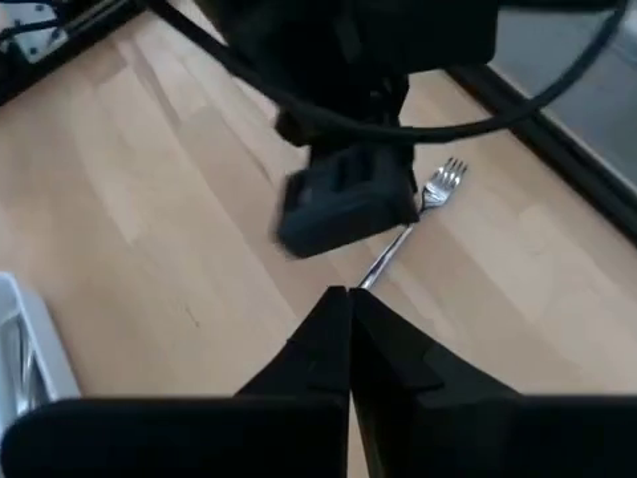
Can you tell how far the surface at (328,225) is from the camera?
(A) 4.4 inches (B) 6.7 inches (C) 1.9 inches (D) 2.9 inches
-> B
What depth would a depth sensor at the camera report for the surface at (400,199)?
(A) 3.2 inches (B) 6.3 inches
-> B
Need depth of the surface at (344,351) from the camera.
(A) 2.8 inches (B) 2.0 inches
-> A
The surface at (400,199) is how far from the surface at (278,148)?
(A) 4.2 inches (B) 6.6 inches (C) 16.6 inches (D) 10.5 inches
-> D
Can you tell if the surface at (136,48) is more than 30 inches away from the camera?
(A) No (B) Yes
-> A
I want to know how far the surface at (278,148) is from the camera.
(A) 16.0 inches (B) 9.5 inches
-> A
